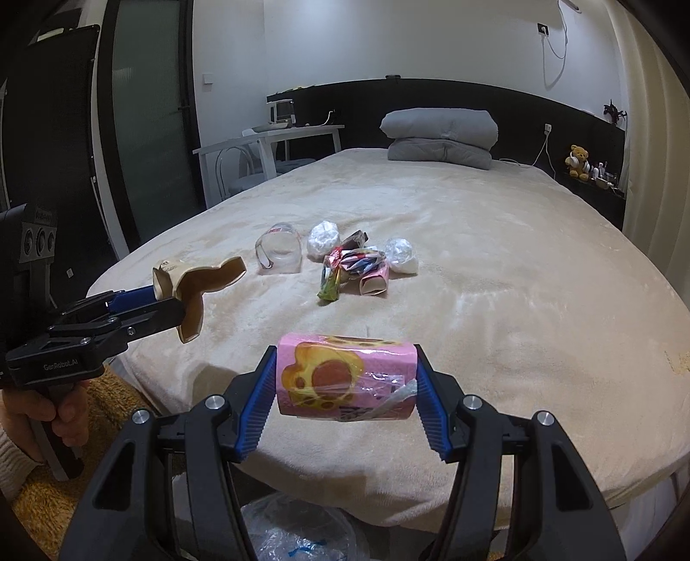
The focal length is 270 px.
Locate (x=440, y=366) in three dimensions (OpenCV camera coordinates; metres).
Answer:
(0.096, 0.079, 0.238)

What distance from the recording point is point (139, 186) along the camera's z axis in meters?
1.08

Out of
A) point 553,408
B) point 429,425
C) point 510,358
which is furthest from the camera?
point 510,358

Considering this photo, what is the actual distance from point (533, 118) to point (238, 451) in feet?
7.03

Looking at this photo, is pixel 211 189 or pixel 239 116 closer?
pixel 211 189

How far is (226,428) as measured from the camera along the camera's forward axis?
65mm

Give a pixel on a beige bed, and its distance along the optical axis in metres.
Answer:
(496, 268), 0.359 metres

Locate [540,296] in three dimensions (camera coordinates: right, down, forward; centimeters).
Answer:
(27.8, 1.4, 29.5)

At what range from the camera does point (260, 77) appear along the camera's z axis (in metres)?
1.66

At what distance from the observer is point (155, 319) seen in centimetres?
12.8

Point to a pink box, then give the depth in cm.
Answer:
[345, 376], 10.5 cm

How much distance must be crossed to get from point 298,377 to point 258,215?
598mm

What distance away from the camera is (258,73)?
1621mm

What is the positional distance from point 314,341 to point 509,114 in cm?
204.0

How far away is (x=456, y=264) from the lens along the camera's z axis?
37.6 centimetres

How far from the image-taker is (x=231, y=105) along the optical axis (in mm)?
1515

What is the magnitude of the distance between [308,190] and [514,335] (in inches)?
28.98

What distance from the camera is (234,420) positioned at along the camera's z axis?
68 millimetres

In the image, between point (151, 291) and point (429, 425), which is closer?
point (429, 425)
